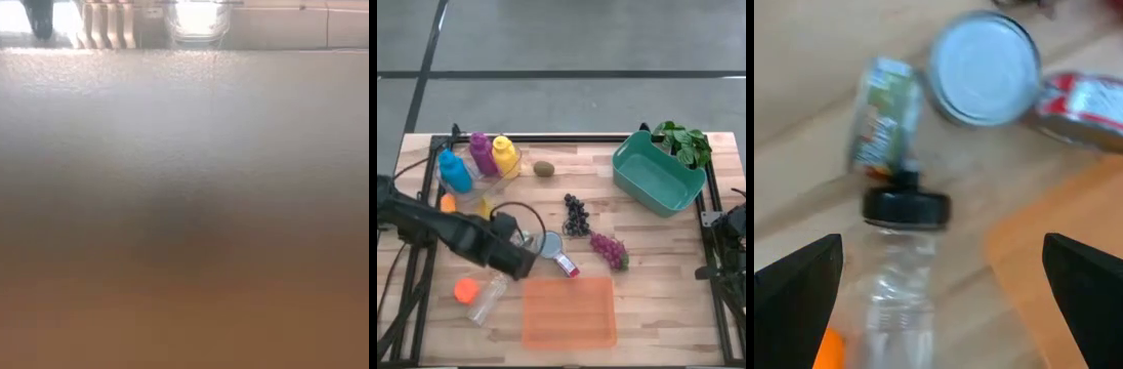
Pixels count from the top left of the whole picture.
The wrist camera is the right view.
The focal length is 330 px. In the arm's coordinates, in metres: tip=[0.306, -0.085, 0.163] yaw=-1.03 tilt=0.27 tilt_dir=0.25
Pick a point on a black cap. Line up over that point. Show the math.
Black cap: pixel (907, 209)
Going straight down, the gripper lands at: (917, 201)
Error right in the image ≈ -0.007 m
Error up in the image ≈ -0.006 m
Image right, in the arm's axes = (cos(yaw), sin(yaw)) = (cos(-1.03), sin(-1.03)) = (0.515, -0.857)
Image up, in the arm's axes = (-sin(yaw), cos(yaw)) = (0.857, 0.515)
Move = error right × image right + error up × image up = -0.007 × (0.515, -0.857) + (-0.006) × (0.857, 0.515) = (-0.009, 0.003) m
Goal = tip + move = (0.306, -0.085) + (-0.009, 0.003) = (0.297, -0.082) m
Length of the move = √((-0.009)² + 0.003²) = 0.009 m
Lined up to begin with (within 0.02 m)? 0.009 < 0.02, so yes
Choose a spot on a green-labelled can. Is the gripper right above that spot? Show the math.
Green-labelled can: pixel (887, 113)
Going straight down, the gripper lands at: (917, 201)
Error right in the image ≈ -0.019 m
Error up in the image ≈ 0.056 m
Image right, in the arm's axes = (cos(yaw), sin(yaw)) = (cos(-1.03), sin(-1.03)) = (0.515, -0.857)
Image up, in the arm's axes = (-sin(yaw), cos(yaw)) = (0.857, 0.515)
Move = error right × image right + error up × image up = -0.019 × (0.515, -0.857) + 0.056 × (0.857, 0.515) = (0.038, 0.045) m
Goal = tip + move = (0.306, -0.085) + (0.038, 0.045) = (0.344, -0.040) m
Length of the move = √(0.038² + 0.045²) = 0.059 m
Lined up (within 0.02 m)? 0.059 ≥ 0.02, so no
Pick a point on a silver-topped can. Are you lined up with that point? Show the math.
Silver-topped can: pixel (982, 67)
Going straight down, the gripper lands at: (917, 201)
Error right in the image ≈ 0.054 m
Error up in the image ≈ 0.097 m
Image right, in the arm's axes = (cos(yaw), sin(yaw)) = (cos(-1.03), sin(-1.03)) = (0.515, -0.857)
Image up, in the arm's axes = (-sin(yaw), cos(yaw)) = (0.857, 0.515)
Move = error right × image right + error up × image up = 0.054 × (0.515, -0.857) + 0.097 × (0.857, 0.515) = (0.111, 0.004) m
Goal = tip + move = (0.306, -0.085) + (0.111, 0.004) = (0.417, -0.081) m
Length of the move = √(0.111² + 0.004²) = 0.111 m
Lined up (within 0.02 m)? 0.111 ≥ 0.02, so no
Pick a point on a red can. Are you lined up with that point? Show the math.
Red can: pixel (1100, 106)
Going straight down, the gripper lands at: (917, 201)
Error right in the image ≈ 0.121 m
Error up in the image ≈ 0.062 m
Image right, in the arm's axes = (cos(yaw), sin(yaw)) = (cos(-1.03), sin(-1.03)) = (0.515, -0.857)
Image up, in the arm's axes = (-sin(yaw), cos(yaw)) = (0.857, 0.515)
Move = error right × image right + error up × image up = 0.121 × (0.515, -0.857) + 0.062 × (0.857, 0.515) = (0.115, -0.072) m
Goal = tip + move = (0.306, -0.085) + (0.115, -0.072) = (0.421, -0.157) m
Length of the move = √(0.115² + (-0.072)²) = 0.136 m
Lined up (within 0.02 m)? 0.136 ≥ 0.02, so no
